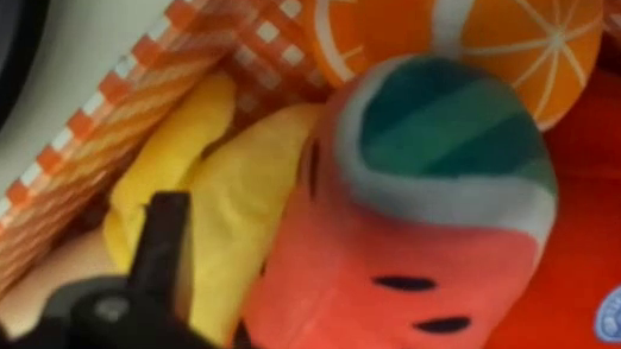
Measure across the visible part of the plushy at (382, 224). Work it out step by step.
Physical span ≈ 4.5 cm
Endpoints: (298, 182), (520, 293)
Span in the image = √((520 − 298)² + (293 − 182)²) = 248 px
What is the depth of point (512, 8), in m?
0.176
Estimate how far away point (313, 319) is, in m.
0.174
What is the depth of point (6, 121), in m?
0.285
